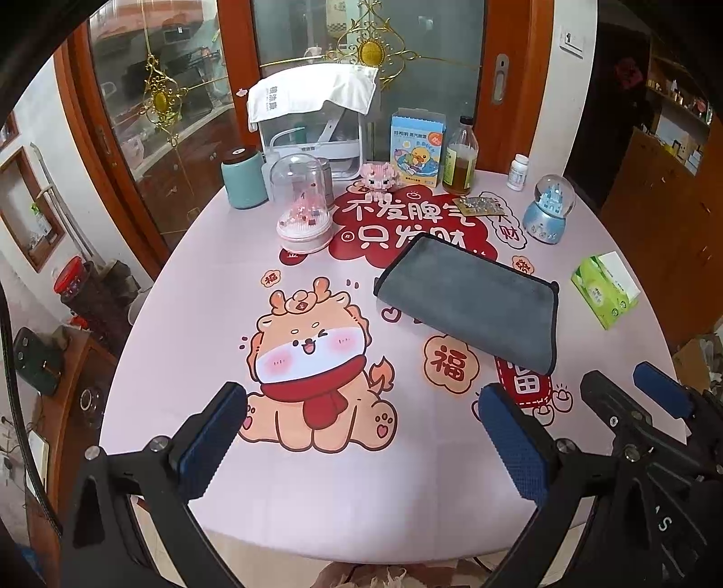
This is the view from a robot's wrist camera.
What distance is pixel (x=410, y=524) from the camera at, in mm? 244
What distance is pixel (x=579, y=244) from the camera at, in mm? 522
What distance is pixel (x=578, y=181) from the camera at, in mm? 2262
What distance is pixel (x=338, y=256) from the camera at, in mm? 495
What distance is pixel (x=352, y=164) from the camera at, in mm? 625
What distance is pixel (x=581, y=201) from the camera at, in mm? 656
